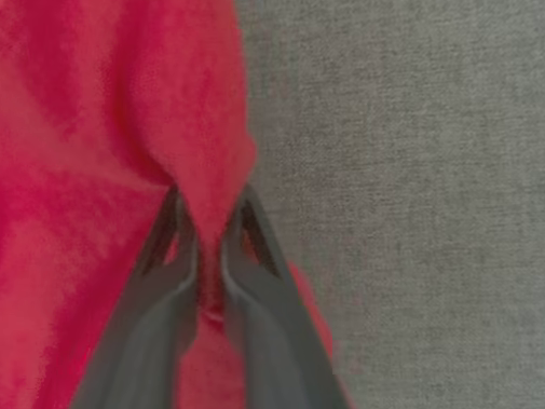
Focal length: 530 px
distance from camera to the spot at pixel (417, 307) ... 15 cm
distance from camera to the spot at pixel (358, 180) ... 15 cm
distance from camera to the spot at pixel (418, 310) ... 15 cm
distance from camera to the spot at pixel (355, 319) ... 15 cm
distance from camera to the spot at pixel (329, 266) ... 15 cm
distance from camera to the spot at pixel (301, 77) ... 14 cm
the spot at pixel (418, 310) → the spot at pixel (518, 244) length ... 3 cm
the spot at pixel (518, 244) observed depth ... 14 cm
